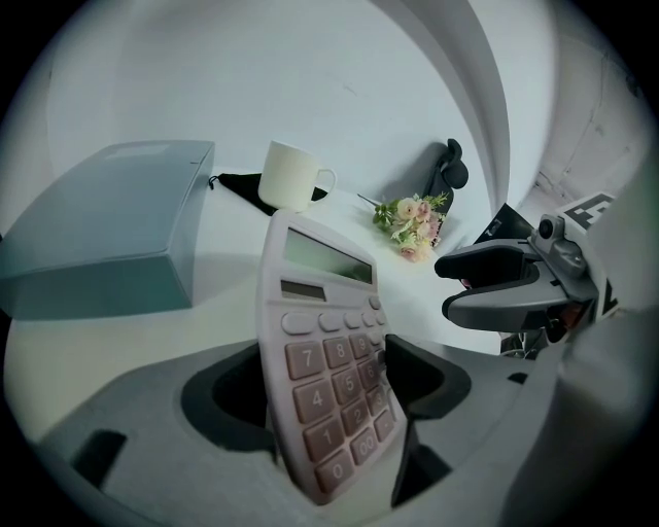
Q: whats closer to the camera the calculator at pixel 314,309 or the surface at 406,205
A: the calculator at pixel 314,309
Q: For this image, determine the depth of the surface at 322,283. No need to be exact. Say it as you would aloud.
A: eleven centimetres
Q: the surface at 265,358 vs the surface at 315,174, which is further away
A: the surface at 315,174
